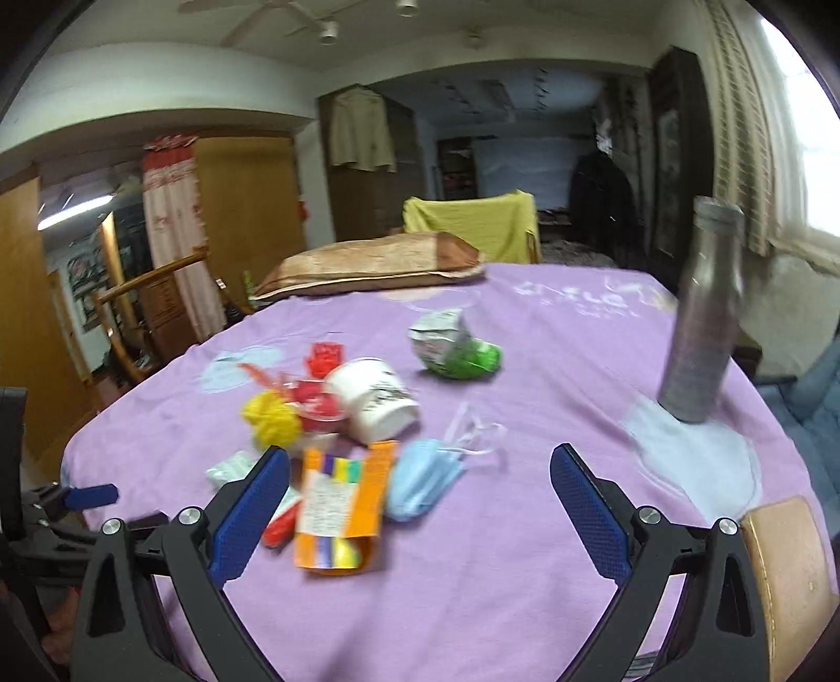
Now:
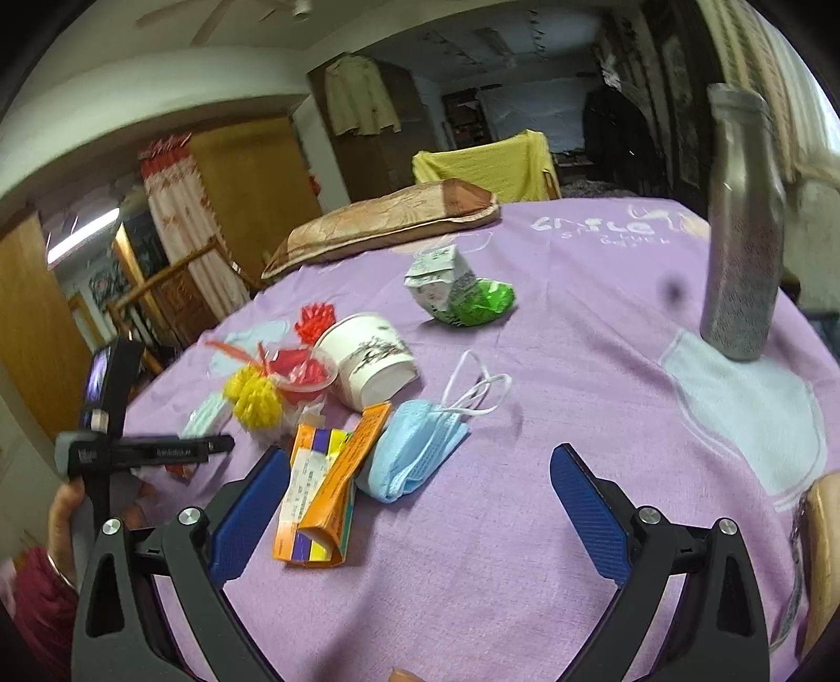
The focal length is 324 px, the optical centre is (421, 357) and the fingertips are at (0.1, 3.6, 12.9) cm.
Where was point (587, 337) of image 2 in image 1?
[562, 397]
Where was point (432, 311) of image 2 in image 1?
[428, 362]
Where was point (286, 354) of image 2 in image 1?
[302, 384]
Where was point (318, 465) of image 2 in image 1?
[334, 487]
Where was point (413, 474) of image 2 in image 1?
[423, 499]
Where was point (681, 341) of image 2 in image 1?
[640, 405]
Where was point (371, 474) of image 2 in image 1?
[389, 498]
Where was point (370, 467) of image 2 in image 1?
[389, 492]
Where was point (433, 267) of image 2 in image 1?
[438, 325]
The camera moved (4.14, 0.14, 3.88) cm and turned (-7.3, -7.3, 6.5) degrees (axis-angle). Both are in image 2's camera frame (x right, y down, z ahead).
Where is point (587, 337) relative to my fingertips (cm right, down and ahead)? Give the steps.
Same point in image 1: (562, 397)
Lens distortion: too large to triangulate
Estimated depth ~ 23.8 cm
Right of the camera ~ 13.5 cm
Down from the camera ~ -1.7 cm
From the fingertips = (right, down, depth) - fingertips = (13.5, -1.7, 23.8) - (0.1, 3.6, 12.9) = (13.4, -5.3, 10.9) cm
Between the fingers? no
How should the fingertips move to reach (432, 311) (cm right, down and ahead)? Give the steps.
Same point in image 1: (428, 362)
Lens distortion: small
Corrected for the turn = (428, 362) rotated by (7.3, 7.3, -6.5) degrees = (468, 317)
Parallax in x = 468 - 432 = 36 px
Pixels from centre = 468 - 421 = 47 px
Depth = (focal length * move right - pixels from centre * move ahead) / parallax = (324 * 4.14 - 47 * 3.88) / 36 = (1341.36 - 182.36) / 36 = 1159 / 36 = 32.2 cm
Right of the camera = (x - centre x) * depth / focal length = (432 - 421) * 32.2 / 324 = 1.1 cm
Down from the camera = (y - centre y) * depth / focal length = (311 - 357) * 32.2 / 324 = -4.6 cm
From the fingertips = (right, down, depth) - fingertips = (1.1, -4.6, 32.2) - (0.1, 3.6, 12.9) = (1.0, -8.2, 19.3) cm
Between the fingers? no
